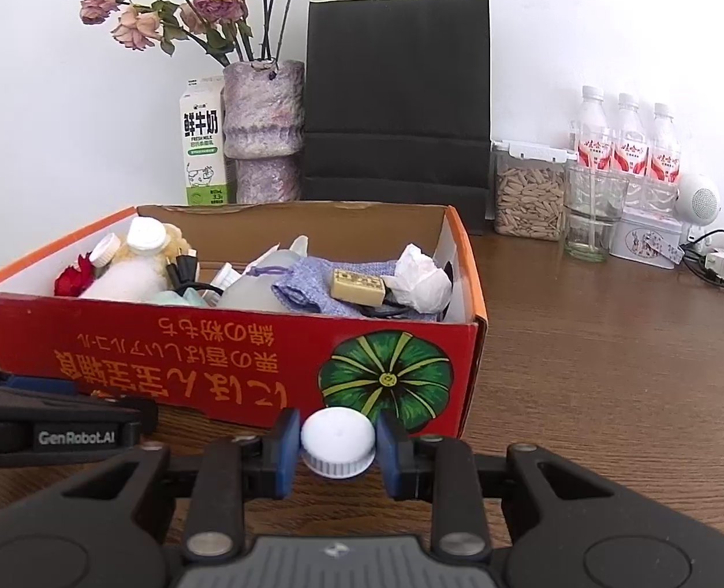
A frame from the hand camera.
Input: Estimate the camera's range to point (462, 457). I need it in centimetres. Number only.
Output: 8.4
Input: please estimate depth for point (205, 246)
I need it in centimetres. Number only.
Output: 42.0
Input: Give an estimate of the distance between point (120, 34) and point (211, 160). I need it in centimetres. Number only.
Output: 26.0
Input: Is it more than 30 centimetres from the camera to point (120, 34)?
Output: Yes
